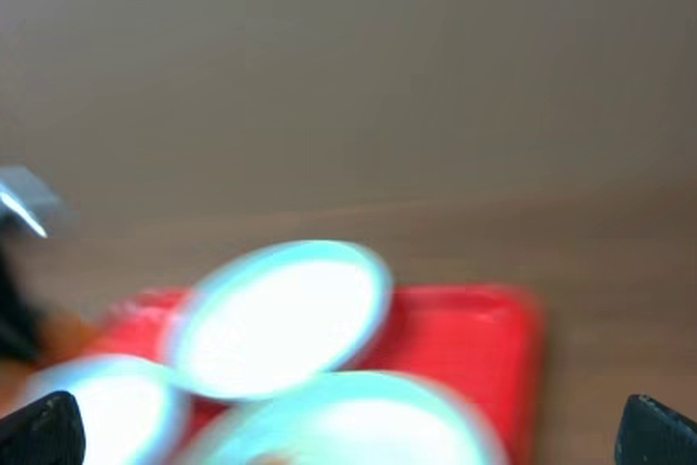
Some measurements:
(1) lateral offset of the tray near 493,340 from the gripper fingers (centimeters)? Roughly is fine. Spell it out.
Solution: Ten centimetres right
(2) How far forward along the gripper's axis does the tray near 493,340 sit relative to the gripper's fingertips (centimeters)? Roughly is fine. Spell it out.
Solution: Twenty-four centimetres
